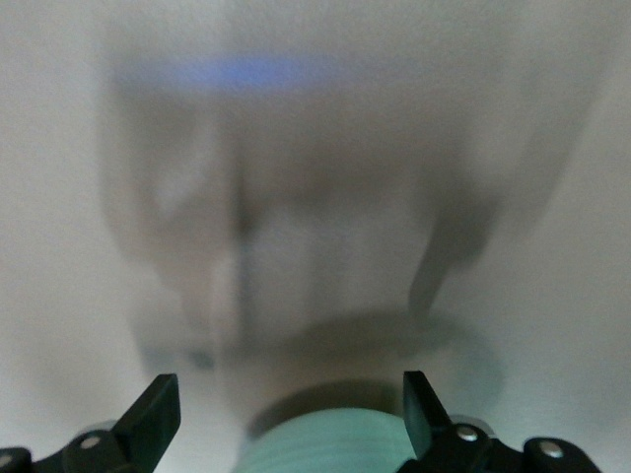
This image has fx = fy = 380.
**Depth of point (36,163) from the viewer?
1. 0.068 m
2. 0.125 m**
2

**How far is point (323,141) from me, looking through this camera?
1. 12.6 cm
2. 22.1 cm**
1

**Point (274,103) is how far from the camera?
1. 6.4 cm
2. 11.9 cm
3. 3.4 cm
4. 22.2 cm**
2

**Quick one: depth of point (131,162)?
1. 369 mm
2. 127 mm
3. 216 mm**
2

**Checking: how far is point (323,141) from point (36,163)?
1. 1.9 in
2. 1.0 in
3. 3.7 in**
3

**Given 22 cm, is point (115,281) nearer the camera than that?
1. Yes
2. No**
1

